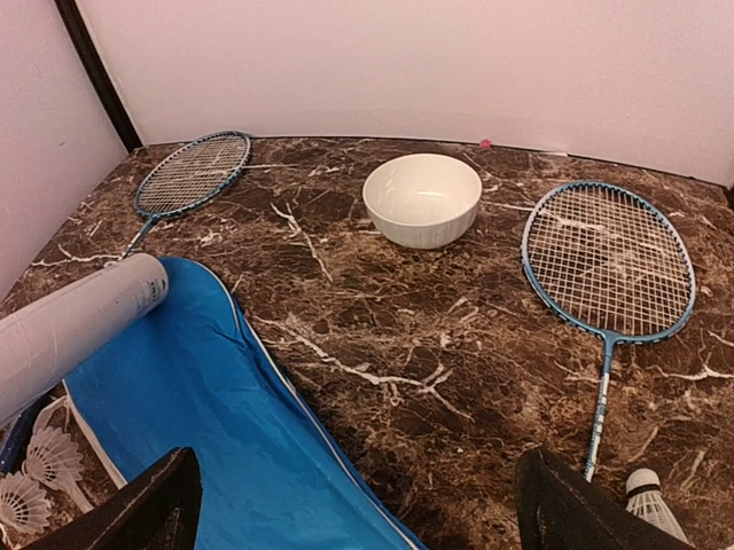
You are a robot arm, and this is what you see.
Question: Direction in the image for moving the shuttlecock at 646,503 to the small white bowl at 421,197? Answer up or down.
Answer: up

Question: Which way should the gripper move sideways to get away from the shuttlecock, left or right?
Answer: left

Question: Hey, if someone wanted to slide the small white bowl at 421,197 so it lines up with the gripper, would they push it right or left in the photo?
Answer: left

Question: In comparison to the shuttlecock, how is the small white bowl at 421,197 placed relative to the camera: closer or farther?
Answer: farther

